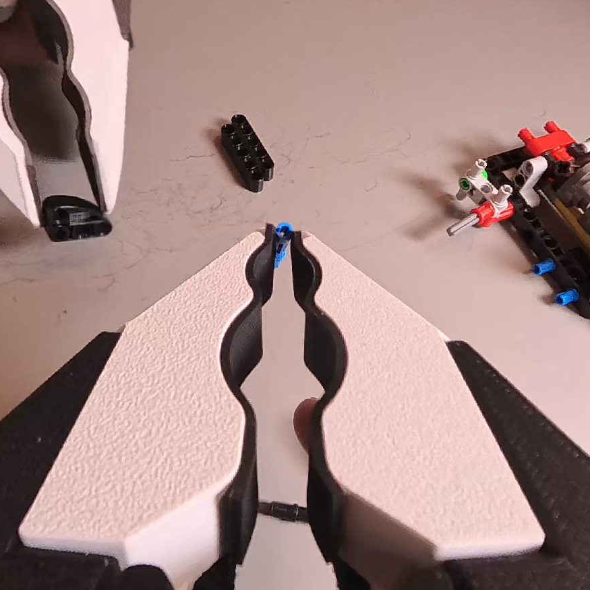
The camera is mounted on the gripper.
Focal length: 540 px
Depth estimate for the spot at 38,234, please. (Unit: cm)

22.9 centimeters.

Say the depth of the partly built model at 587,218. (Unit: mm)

237 millimeters.

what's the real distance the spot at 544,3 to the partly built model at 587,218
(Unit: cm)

20.4 centimeters.

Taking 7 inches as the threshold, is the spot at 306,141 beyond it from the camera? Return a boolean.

True

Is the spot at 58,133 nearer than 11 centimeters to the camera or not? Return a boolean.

False

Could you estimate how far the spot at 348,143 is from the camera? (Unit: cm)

27.5 centimeters.

